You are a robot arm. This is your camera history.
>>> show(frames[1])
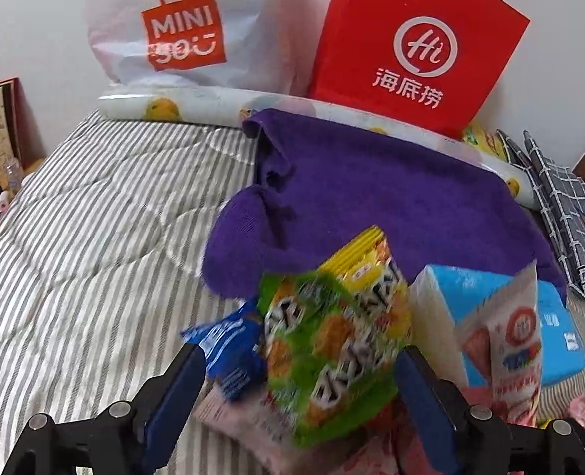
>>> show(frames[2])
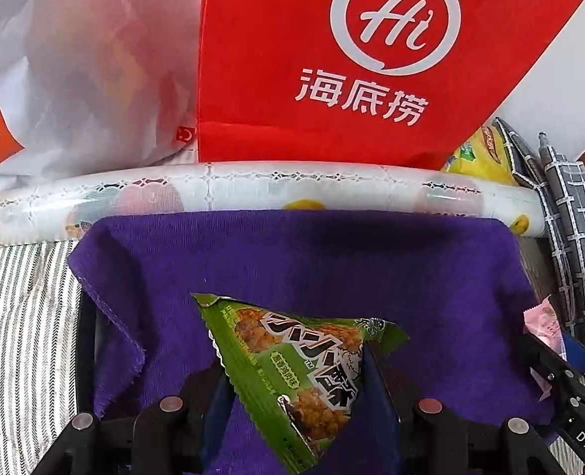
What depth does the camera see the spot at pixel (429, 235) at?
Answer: 227 millimetres
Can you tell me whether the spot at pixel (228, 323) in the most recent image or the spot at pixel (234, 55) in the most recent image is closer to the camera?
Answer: the spot at pixel (228, 323) in the most recent image
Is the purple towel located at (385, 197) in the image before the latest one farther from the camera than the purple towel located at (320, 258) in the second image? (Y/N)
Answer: Y
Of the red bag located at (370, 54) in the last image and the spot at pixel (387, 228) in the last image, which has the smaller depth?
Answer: the red bag located at (370, 54) in the last image
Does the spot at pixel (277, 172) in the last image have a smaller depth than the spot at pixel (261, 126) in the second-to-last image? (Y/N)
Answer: Y
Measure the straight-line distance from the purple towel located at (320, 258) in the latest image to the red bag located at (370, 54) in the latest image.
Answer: 142 millimetres
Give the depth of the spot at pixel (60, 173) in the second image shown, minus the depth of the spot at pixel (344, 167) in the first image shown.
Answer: -160 millimetres
